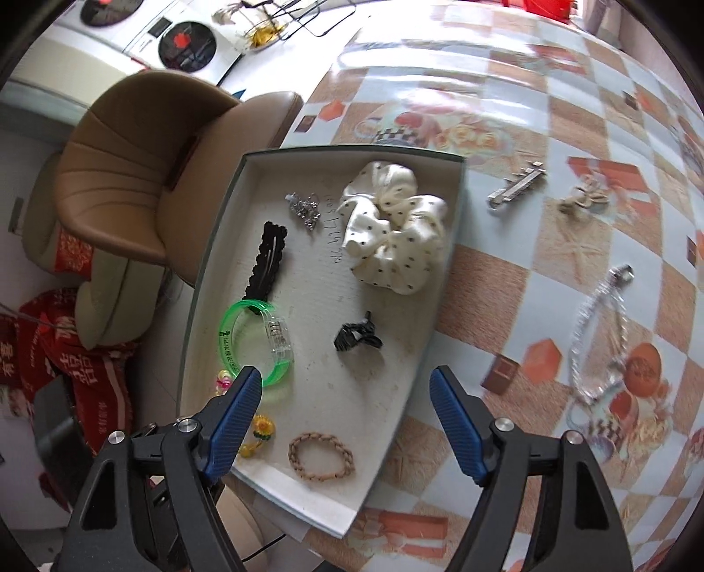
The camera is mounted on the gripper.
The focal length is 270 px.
Please give distance of the surface at [426, 302] from the surface at [122, 372]. I need it in mm. -> 1816 millimeters.
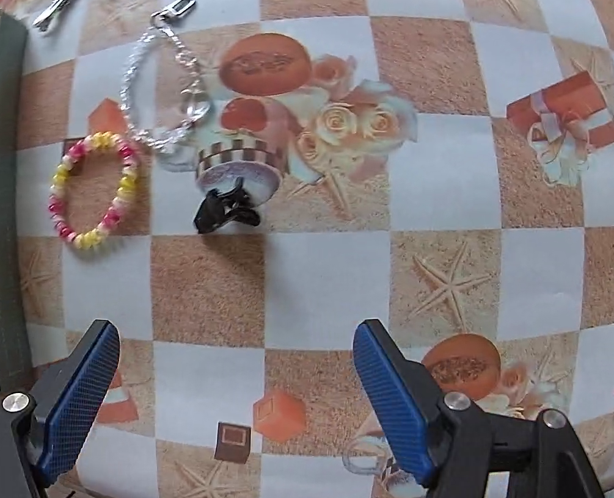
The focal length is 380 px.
Please give distance of the surface at [317, 368] from the surface at [244, 359]. I need it in mm. -> 41 millimeters.
